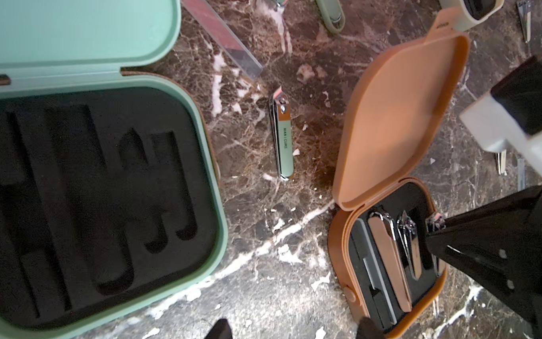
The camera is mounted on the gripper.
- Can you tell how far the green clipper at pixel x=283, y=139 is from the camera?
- It's 7.4 inches away.
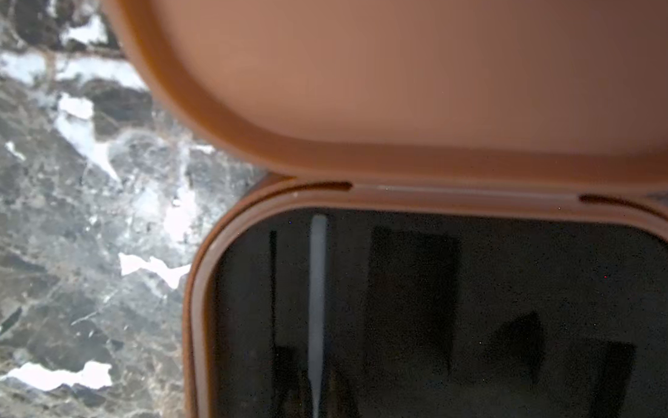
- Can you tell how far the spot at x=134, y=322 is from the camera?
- It's 4.4 inches away.
